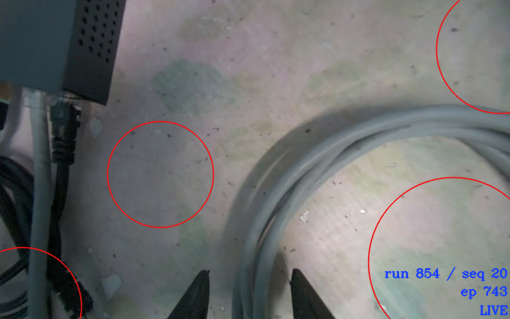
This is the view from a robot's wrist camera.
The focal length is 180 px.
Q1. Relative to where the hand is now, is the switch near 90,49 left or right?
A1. left

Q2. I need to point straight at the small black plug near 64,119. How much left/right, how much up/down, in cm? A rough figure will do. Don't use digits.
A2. left nine centimetres, then up seven centimetres

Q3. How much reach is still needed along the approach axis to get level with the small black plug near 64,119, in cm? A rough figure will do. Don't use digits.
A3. three centimetres

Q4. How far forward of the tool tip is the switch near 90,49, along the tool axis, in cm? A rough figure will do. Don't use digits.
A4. five centimetres

